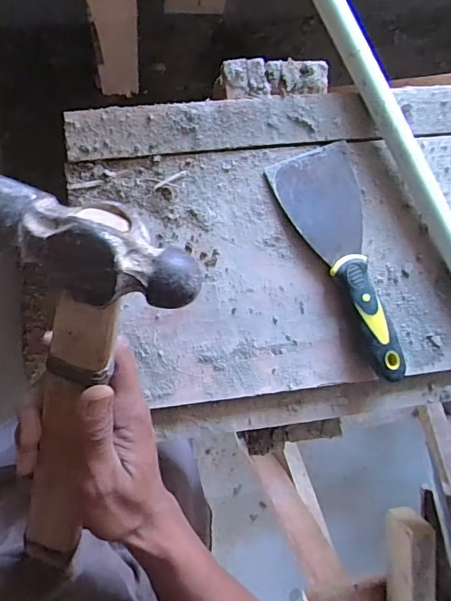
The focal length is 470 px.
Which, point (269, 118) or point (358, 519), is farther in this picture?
point (358, 519)

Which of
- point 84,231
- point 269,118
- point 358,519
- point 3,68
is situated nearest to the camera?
point 84,231

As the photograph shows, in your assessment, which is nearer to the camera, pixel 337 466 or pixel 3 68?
pixel 3 68

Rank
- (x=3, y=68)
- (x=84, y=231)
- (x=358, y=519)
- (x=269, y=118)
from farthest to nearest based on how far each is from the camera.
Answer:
(x=358, y=519) → (x=3, y=68) → (x=269, y=118) → (x=84, y=231)

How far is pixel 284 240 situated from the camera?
39.4cm

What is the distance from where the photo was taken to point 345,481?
1.38m

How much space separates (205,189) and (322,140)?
10.6 centimetres

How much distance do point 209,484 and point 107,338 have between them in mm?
1395

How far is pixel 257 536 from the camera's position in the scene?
4.865 feet

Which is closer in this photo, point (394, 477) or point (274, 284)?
point (274, 284)

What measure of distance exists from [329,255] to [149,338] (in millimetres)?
163

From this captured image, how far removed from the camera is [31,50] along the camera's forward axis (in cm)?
116.3

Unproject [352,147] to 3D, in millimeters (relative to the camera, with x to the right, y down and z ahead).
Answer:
(105, -128, 396)

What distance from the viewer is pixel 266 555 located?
1477 mm

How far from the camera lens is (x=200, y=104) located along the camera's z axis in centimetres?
36.9

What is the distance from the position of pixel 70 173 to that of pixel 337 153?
217 millimetres

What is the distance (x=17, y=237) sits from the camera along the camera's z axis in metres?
0.21

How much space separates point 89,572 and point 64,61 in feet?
4.06

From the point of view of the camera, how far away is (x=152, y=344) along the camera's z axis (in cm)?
38.6

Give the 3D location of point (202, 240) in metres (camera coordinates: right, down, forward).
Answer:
(-0.019, -0.050, 0.385)

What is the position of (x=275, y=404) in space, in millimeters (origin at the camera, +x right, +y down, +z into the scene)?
(43, 90, 416)

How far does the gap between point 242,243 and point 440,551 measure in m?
0.53

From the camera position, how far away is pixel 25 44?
1.15 meters
